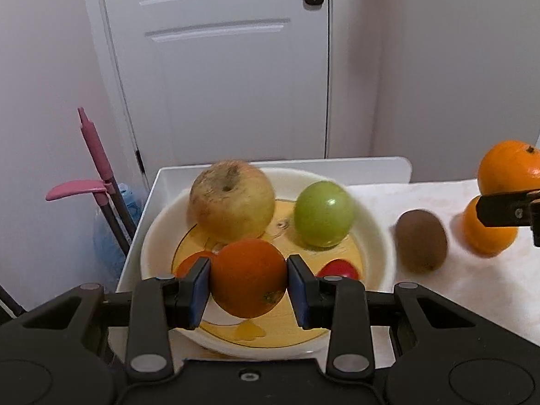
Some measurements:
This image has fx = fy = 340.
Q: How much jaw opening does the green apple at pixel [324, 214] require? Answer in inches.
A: roughly 2.1in
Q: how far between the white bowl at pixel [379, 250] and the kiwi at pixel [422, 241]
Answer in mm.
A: roughly 40mm
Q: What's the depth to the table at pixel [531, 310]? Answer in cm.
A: roughly 21.7cm
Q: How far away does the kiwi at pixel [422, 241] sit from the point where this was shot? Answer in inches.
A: roughly 10.4in
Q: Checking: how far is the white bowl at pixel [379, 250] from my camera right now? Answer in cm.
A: roughly 26.6cm
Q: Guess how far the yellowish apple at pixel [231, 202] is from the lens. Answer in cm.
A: roughly 27.1cm
